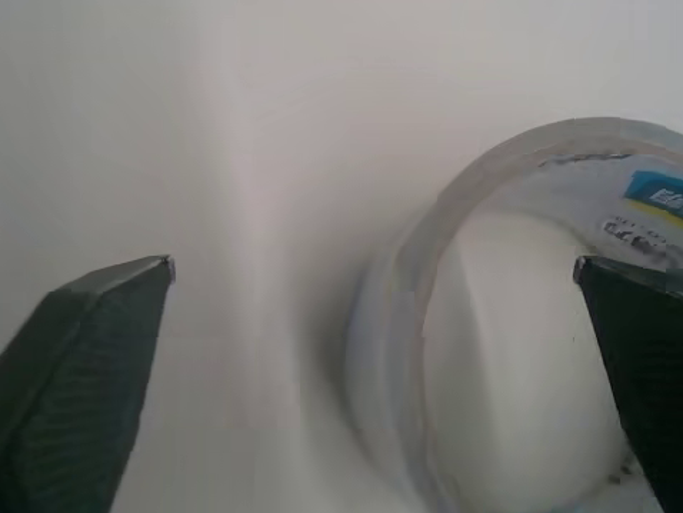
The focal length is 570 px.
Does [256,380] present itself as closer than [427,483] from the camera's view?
No

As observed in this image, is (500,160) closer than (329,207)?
Yes

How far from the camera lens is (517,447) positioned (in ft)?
0.425

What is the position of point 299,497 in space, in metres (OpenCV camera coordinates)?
(-0.009, 0.051, 0.122)

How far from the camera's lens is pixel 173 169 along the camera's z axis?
0.440 feet

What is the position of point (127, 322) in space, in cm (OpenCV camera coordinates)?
(-3.0, 0.9, 8.0)

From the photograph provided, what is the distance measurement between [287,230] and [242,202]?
0.51 inches

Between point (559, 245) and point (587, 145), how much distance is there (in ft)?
0.134

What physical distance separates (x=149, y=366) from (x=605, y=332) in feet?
0.240

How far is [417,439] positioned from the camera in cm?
9.2

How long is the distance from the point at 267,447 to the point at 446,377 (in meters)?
0.043

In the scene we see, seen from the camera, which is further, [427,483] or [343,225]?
[343,225]

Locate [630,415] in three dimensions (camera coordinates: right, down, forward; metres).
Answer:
(0.043, 0.023, 0.085)

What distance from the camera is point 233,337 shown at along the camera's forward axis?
0.419 feet

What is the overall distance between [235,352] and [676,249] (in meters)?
0.096

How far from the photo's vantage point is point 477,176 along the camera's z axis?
9.3cm

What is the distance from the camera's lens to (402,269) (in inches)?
3.59

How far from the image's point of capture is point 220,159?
137 millimetres

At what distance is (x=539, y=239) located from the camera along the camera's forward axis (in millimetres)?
138

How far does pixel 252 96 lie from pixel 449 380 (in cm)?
8.5

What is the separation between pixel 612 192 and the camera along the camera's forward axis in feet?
0.378
